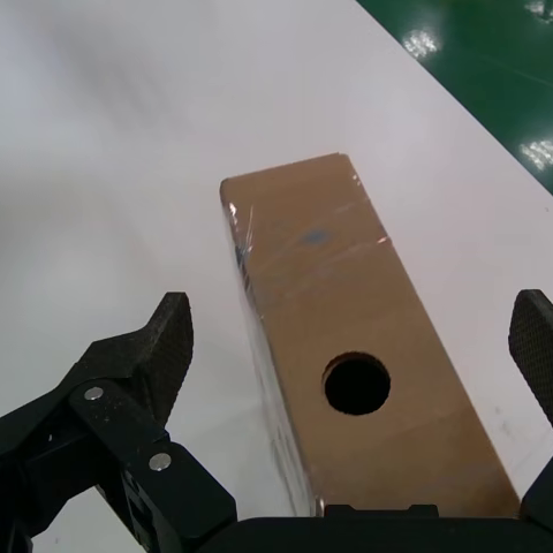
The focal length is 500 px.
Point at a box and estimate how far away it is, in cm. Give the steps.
Location: (339, 265)
Endpoints: (282, 389), (428, 318)
Size in pixels = √((428 − 282)² + (389 − 318)²) = 162 px
Actual size ≈ 4.9 cm
Distance = focal length × actual size / size in pixels = 500 × 4.9 / 162 = 15.1 cm
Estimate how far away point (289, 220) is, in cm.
17.6
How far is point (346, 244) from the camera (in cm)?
17.1
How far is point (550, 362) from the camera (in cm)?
12.7
